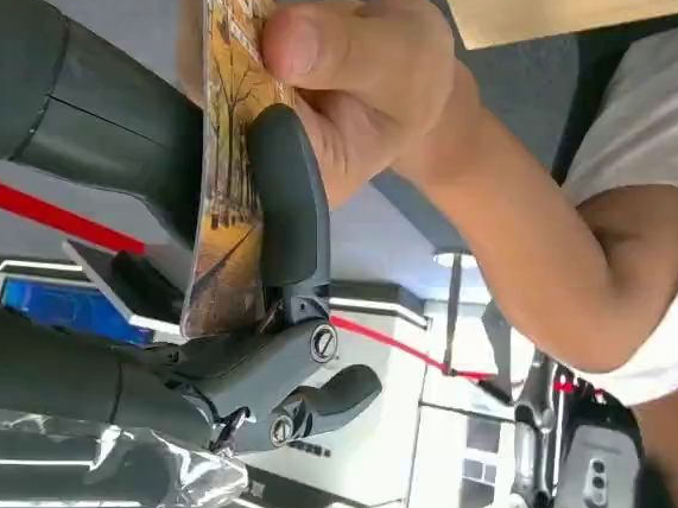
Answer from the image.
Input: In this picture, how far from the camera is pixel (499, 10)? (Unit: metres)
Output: ~0.443 metres
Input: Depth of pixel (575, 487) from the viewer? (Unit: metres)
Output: ~1.456 metres
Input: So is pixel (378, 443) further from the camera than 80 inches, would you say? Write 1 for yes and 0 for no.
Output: 1
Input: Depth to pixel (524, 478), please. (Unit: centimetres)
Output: ~163.5 centimetres
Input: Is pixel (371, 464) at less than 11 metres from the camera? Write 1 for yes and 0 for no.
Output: 1
